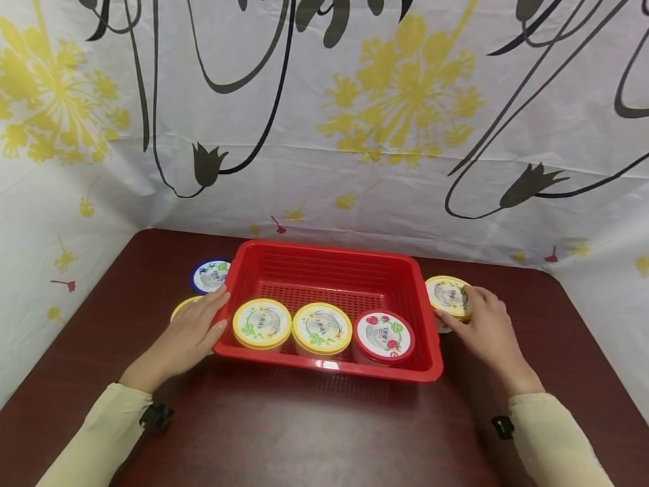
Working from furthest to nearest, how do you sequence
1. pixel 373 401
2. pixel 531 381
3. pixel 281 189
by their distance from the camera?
pixel 281 189 > pixel 373 401 > pixel 531 381

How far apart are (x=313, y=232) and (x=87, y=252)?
47.8cm

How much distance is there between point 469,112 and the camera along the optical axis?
537 mm

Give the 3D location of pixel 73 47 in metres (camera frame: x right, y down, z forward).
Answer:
(-0.375, -0.327, 0.436)

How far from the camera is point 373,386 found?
0.557 m

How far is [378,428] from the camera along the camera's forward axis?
507mm

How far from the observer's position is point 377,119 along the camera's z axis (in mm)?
544

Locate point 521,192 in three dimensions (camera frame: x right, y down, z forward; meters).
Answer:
(0.361, -0.106, 0.658)

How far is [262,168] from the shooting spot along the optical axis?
2.008ft

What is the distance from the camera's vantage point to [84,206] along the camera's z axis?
1.861ft

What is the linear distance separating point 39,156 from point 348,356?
0.634m

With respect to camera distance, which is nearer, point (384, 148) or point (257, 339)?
point (257, 339)

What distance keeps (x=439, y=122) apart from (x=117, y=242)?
2.276 ft

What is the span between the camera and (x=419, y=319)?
565 millimetres

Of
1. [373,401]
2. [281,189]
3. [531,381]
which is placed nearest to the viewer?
[531,381]

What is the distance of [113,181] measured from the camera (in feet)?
1.921

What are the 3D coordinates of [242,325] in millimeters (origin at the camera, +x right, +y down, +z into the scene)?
(-132, 146, 508)

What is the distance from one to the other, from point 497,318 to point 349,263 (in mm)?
258

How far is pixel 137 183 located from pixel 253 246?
11.73 inches

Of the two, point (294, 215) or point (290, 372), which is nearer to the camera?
point (290, 372)

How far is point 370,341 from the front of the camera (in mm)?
522

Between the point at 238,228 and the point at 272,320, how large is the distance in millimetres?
319

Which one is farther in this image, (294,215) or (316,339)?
(294,215)
